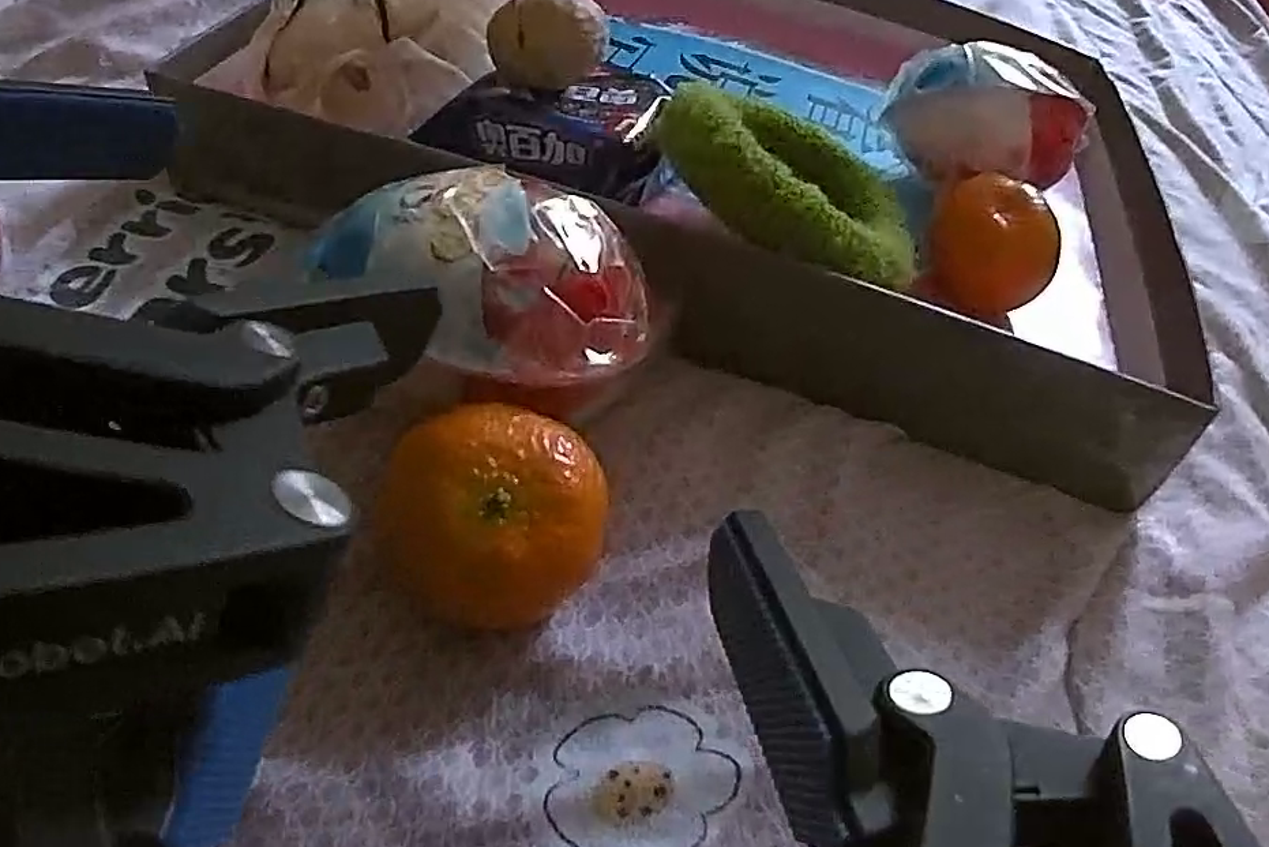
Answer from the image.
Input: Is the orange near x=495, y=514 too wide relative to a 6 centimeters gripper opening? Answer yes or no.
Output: no
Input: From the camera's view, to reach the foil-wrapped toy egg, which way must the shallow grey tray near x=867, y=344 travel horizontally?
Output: left
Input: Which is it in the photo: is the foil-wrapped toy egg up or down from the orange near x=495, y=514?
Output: up
